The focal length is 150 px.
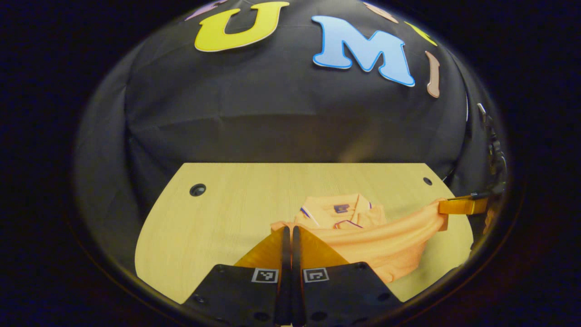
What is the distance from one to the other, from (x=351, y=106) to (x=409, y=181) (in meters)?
0.391

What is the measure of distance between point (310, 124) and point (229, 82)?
307 millimetres

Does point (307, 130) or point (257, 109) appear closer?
point (257, 109)

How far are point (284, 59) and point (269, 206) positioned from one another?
1.581 ft

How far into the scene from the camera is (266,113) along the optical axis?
1.375ft

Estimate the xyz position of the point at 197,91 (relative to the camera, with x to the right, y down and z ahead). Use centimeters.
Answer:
(-31.6, -29.1, 35.6)

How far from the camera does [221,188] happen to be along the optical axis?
37.6cm

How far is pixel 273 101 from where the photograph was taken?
1.314 feet

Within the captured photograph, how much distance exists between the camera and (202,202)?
32.4cm

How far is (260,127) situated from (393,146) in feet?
1.757

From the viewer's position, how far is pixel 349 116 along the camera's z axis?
42.8cm

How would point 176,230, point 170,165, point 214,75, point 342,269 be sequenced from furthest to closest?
point 170,165 > point 214,75 > point 176,230 > point 342,269

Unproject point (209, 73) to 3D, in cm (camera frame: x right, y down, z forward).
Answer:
(-26.6, -34.7, 33.0)

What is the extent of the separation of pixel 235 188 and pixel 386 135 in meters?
0.575

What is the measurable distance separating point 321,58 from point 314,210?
1.623ft

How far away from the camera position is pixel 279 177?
1.423ft

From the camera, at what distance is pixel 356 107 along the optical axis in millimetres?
410

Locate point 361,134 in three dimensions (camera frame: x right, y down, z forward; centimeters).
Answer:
(25.5, -13.1, 46.5)

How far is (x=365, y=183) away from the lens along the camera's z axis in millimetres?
417

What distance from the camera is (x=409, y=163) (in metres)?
0.538

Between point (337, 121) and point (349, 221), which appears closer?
point (349, 221)

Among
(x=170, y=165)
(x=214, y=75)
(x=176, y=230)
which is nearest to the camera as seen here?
(x=176, y=230)

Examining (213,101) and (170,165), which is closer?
(213,101)
